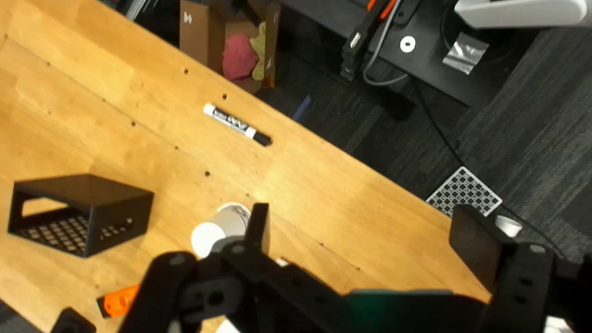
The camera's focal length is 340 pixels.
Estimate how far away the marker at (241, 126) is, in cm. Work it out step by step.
Real size: about 12.6 cm
Endpoints: (204, 106), (271, 143)
Size in pixels = sqrt((271 - 204)^2 + (143 - 106)^2) = 77 px
Distance from the camera = focal length * real size / size in pixels = 340 * 12.6 / 77 = 55.6 cm
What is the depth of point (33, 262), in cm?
65.2
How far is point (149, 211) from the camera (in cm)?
58.5
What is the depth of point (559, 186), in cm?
136.0
